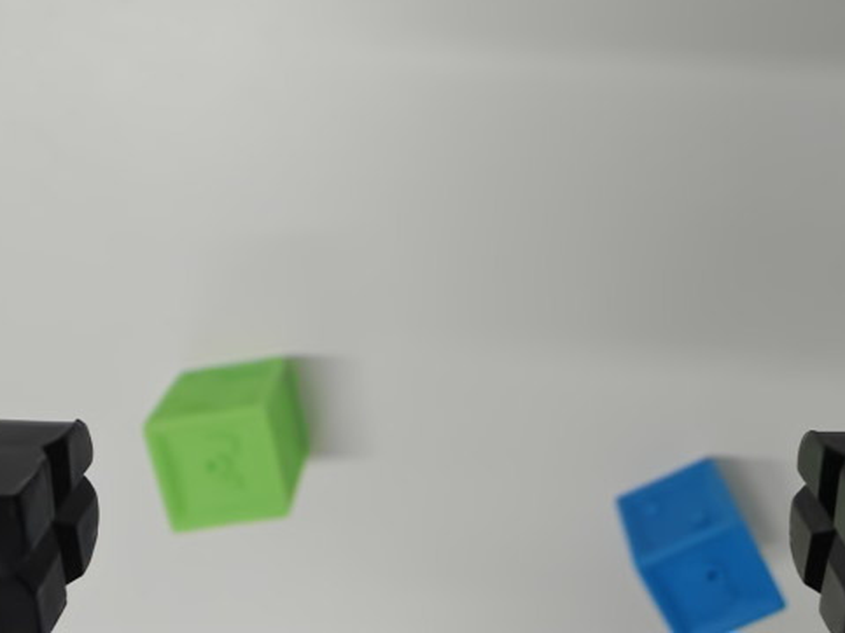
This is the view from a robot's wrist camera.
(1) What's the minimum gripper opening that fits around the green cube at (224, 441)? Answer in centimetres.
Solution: 7.6 centimetres
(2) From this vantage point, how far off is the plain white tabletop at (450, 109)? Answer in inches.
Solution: 15.8 inches
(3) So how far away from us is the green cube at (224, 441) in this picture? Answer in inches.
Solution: 15.3 inches
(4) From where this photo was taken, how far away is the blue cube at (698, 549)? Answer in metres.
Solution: 0.405 metres
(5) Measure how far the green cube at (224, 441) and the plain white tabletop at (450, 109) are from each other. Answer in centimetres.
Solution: 17.7 centimetres
